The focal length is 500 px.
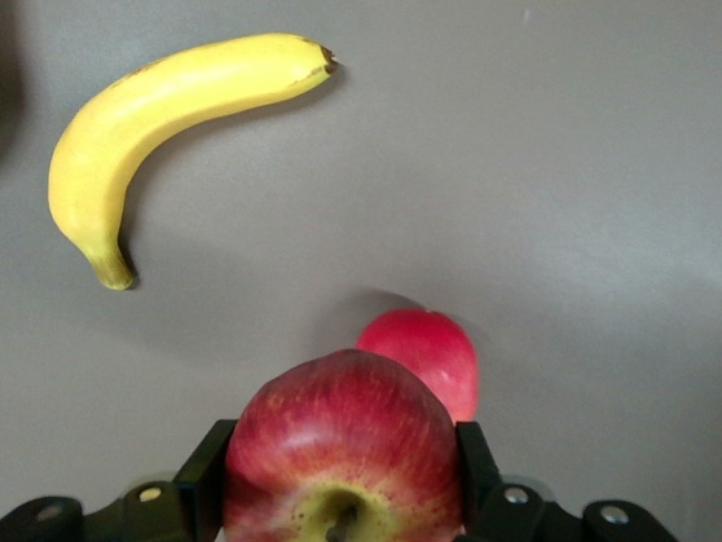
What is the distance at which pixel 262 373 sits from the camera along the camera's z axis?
1.077ft

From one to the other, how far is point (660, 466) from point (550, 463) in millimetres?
78

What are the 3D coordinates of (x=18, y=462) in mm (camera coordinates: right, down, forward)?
(-227, 127, 338)

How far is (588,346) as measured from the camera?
12.81 inches

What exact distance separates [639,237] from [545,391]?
0.12m

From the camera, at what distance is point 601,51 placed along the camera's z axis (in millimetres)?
299

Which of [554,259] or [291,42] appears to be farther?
[554,259]

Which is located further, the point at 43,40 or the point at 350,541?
the point at 43,40

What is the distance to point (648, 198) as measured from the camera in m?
0.31

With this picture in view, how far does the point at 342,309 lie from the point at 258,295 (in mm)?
54

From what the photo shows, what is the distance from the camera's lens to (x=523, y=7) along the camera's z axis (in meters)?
0.29

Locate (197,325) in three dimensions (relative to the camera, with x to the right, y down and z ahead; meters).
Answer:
(-0.104, 0.035, 0.324)

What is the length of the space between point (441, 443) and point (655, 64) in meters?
0.29

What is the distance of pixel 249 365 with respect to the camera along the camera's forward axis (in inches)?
12.89

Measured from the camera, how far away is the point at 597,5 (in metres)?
0.29

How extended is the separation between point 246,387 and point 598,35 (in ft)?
1.02

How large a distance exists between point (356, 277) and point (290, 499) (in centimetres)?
20.0

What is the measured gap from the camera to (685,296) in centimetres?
32.0

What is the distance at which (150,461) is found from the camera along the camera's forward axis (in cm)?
33.8

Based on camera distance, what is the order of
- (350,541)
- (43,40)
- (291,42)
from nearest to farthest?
(350,541) → (291,42) → (43,40)

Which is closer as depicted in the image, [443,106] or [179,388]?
[443,106]

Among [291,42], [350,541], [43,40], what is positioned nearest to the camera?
[350,541]

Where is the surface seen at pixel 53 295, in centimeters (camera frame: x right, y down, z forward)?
(-19.4, 1.6, 32.2)
